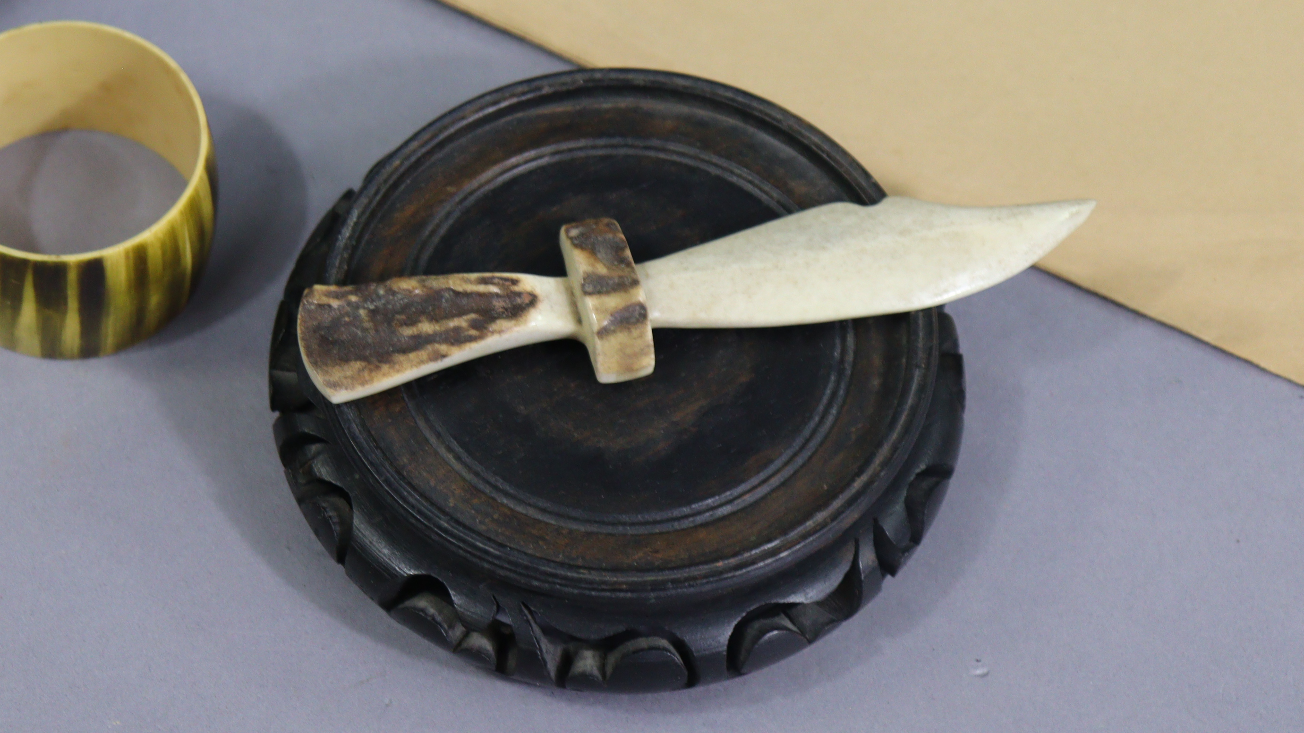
Prompt: Could you tell me how long the curved bone blade is in the real world?
Response: 8.7 centimeters

Prompt: To grasp the curved bone blade, what opening width is needed?
Response: 2.2 centimeters

Prompt: Which has the lower depth value, the striped horn napkin ring seen at (49, 105) or the curved bone blade?
Response: the curved bone blade

Prompt: what's the real distance the striped horn napkin ring seen at (49, 105) to the curved bone blade seen at (851, 261)
Response: 18.2 centimeters

